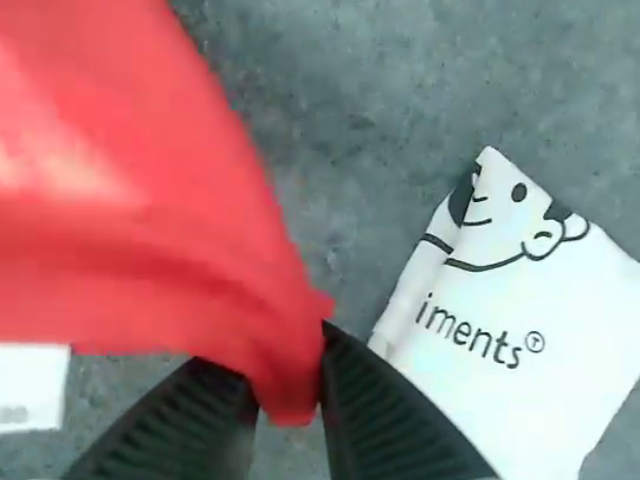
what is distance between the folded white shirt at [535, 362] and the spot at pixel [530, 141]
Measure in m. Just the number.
0.124

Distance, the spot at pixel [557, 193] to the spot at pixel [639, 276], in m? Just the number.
0.069

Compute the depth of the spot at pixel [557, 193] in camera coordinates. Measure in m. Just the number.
0.308

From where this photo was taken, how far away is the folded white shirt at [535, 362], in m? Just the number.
0.291

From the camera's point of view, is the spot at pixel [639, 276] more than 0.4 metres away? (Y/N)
N

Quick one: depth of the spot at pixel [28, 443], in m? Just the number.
0.262

